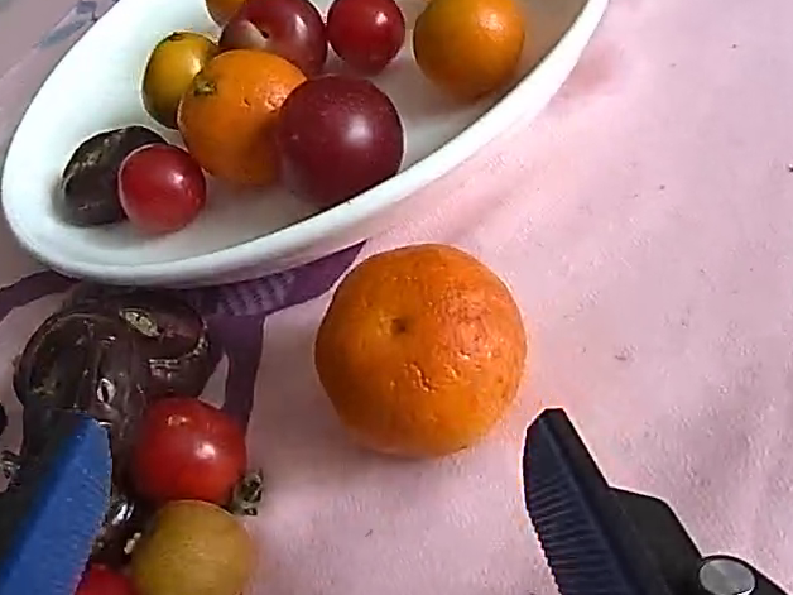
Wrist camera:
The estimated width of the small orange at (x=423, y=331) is 4.6 centimetres.
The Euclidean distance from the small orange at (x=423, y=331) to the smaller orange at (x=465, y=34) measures 10.8 centimetres.
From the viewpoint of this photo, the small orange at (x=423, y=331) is 15.8 centimetres away.
